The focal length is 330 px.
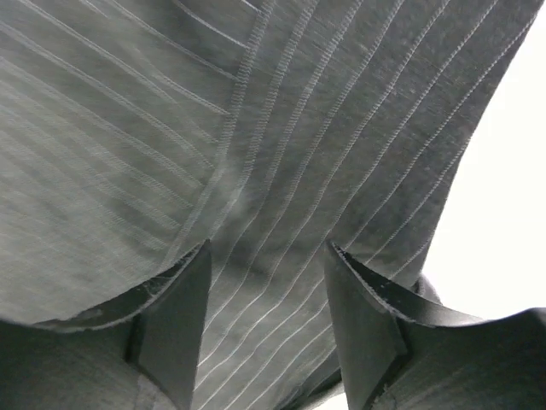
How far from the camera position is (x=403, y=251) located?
0.516ft

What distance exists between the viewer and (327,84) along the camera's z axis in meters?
0.128

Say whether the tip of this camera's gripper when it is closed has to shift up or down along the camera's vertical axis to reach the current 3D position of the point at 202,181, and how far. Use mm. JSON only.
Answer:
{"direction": "up", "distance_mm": 32}

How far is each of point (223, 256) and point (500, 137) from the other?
13.0cm

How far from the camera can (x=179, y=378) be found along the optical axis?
0.098 m

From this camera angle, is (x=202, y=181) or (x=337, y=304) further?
(x=202, y=181)

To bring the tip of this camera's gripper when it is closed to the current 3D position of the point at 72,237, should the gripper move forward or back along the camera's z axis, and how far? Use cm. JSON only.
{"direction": "forward", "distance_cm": 2.8}

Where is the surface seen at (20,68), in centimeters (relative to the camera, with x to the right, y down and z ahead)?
(-10.1, -5.5, 13.3)

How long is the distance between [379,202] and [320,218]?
0.089ft

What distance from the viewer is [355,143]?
13.8cm

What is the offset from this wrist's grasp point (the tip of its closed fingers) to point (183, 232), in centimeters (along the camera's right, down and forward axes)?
(-4.1, -0.7, 1.6)

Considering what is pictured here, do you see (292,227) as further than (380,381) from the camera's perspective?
Yes

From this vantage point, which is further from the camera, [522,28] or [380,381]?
[522,28]

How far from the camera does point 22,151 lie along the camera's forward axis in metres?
0.153

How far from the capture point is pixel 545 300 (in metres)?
0.172

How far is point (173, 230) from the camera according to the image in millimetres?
164

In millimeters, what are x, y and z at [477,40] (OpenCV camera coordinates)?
(72, -58, 116)

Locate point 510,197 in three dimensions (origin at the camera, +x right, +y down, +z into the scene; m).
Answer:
(0.103, -0.003, 0.141)

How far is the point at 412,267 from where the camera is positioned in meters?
0.161

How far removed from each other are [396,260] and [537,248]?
6.6cm

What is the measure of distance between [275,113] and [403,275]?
98 millimetres

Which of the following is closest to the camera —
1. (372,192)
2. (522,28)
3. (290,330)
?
(522,28)

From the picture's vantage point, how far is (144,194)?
158mm

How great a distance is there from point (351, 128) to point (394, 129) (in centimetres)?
1.7

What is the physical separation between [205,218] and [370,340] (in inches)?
3.89

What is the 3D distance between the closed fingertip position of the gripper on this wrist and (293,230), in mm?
18

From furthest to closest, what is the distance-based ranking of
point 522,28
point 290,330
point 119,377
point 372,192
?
point 290,330 → point 372,192 → point 522,28 → point 119,377
